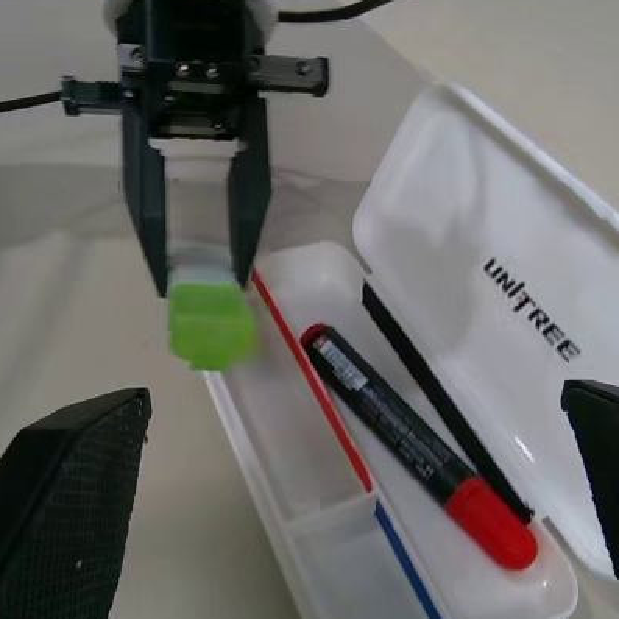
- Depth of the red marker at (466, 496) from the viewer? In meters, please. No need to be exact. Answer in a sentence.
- Relative to the camera, the red marker at (466, 496) sits at a depth of 0.21 meters.
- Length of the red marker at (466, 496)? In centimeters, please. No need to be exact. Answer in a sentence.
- The real-world length of the red marker at (466, 496) comes to approximately 12 centimeters.
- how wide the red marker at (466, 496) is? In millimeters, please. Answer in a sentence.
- Side to side, the width of the red marker at (466, 496) is about 15 millimeters.
